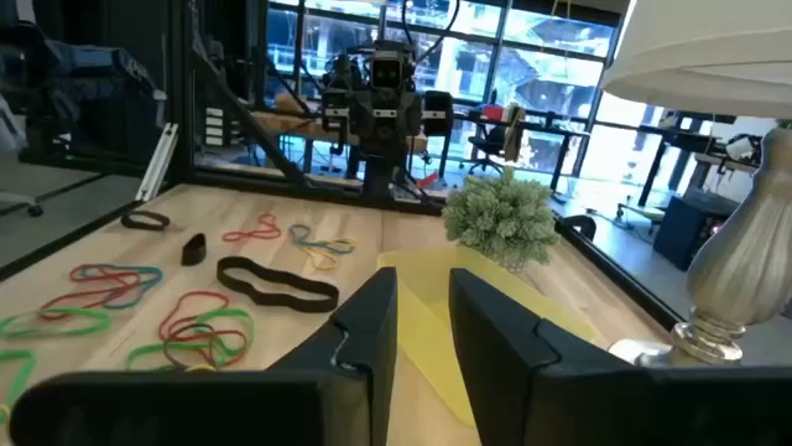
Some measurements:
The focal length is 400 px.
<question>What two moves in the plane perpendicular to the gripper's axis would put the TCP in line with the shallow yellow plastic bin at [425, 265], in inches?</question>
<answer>1.0 in right, 5.9 in down</answer>
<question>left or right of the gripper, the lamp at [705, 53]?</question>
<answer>right</answer>
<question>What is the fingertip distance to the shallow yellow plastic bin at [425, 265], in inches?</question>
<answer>about 13.5 in</answer>
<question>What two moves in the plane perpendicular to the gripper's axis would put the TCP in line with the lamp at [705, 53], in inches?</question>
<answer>6.1 in right, 2.5 in up</answer>
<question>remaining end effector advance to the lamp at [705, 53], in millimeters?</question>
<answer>about 135 mm</answer>
